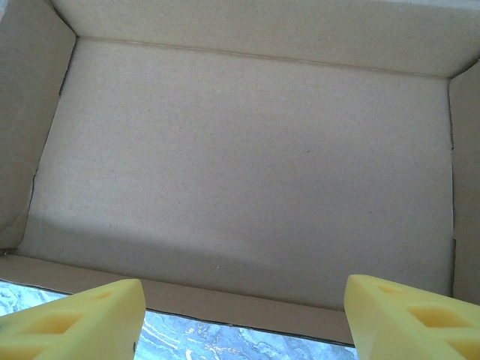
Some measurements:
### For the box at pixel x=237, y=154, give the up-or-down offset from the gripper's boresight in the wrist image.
5 mm up

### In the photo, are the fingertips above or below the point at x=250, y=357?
above

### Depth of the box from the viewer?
194 mm

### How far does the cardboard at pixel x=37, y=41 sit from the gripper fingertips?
199 mm

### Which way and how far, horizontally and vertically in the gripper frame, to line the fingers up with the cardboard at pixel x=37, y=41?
129 mm to the left, then 73 mm up

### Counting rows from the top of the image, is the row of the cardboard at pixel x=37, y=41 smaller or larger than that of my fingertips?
smaller

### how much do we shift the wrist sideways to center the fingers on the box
3 mm to the left

